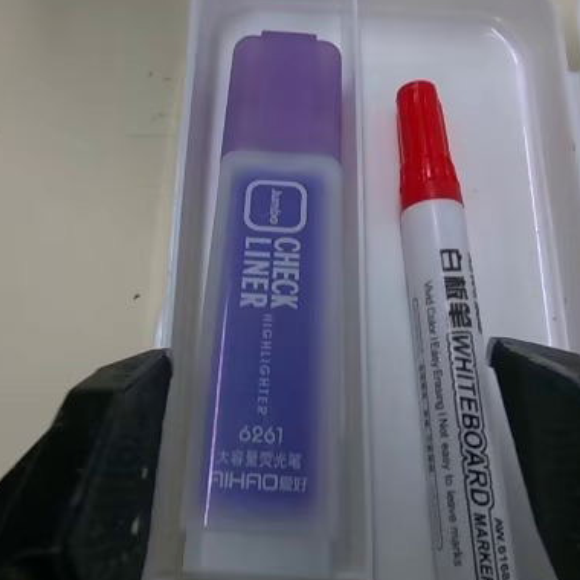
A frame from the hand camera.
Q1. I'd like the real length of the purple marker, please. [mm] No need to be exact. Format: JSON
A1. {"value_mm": 112}

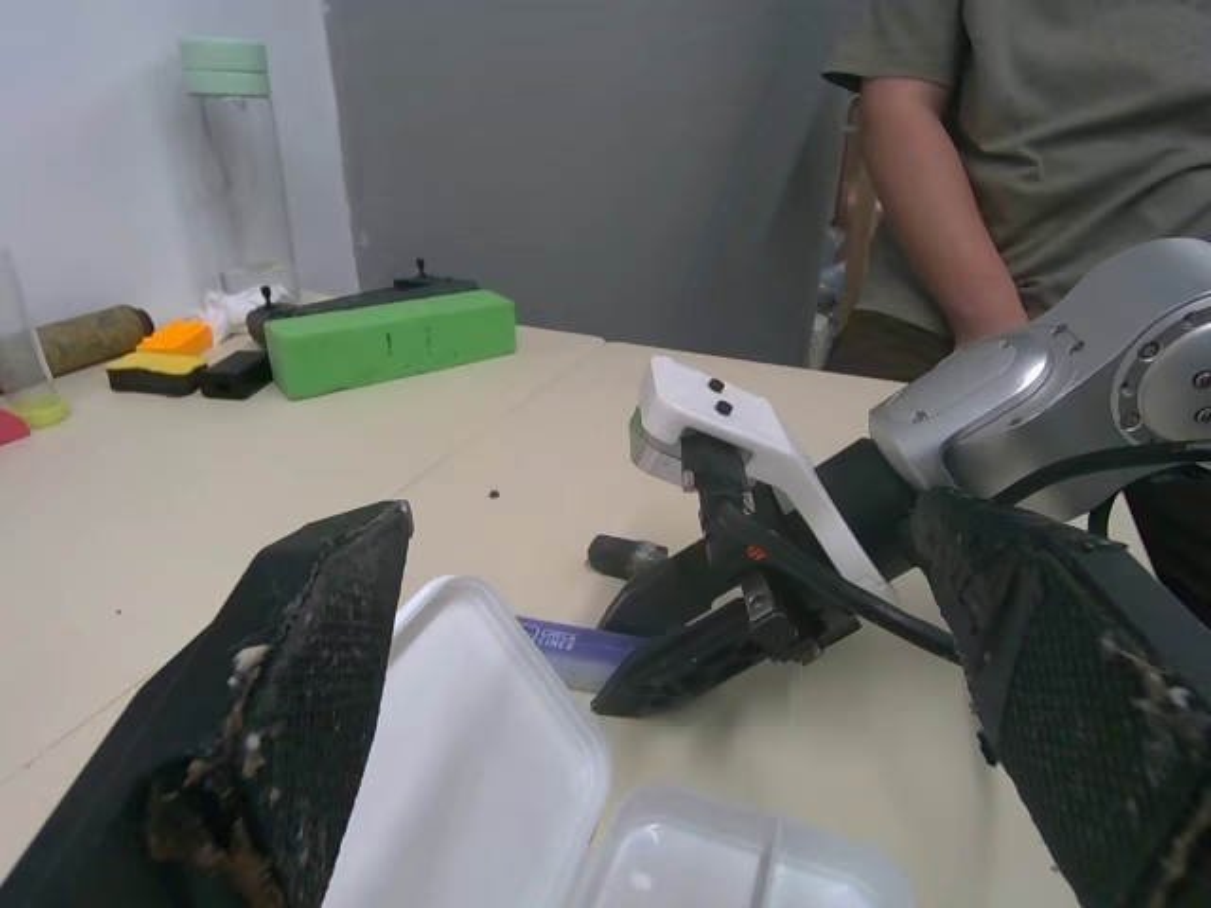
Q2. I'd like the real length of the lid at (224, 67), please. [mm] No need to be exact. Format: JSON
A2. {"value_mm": 68}

